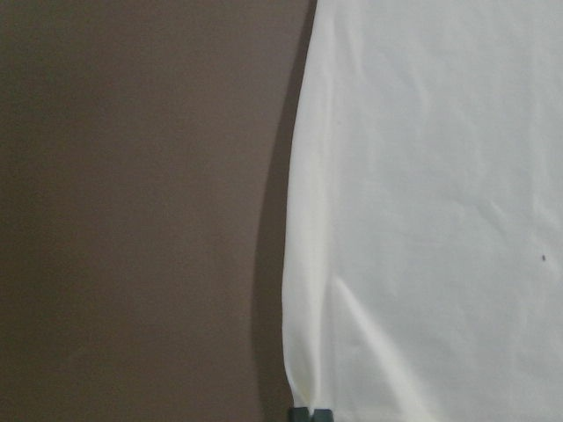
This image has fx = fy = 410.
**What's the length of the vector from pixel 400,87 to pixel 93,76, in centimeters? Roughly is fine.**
around 15 centimetres

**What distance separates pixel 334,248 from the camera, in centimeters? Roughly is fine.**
around 19 centimetres

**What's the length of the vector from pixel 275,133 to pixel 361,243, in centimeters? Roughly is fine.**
around 7 centimetres

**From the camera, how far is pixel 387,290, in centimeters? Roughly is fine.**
around 19 centimetres

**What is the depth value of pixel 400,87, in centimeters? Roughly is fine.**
around 21 centimetres

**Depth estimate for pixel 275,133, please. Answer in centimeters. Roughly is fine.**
around 19 centimetres

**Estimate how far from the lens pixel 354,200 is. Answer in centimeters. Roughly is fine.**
around 19 centimetres

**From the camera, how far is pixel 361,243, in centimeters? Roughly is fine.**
around 19 centimetres

